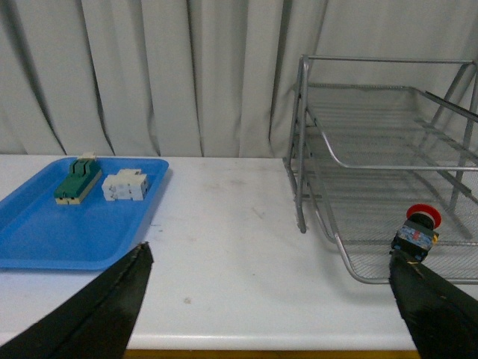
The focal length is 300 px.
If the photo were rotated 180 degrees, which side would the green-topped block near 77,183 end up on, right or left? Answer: right
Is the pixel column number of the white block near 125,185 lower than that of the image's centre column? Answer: yes
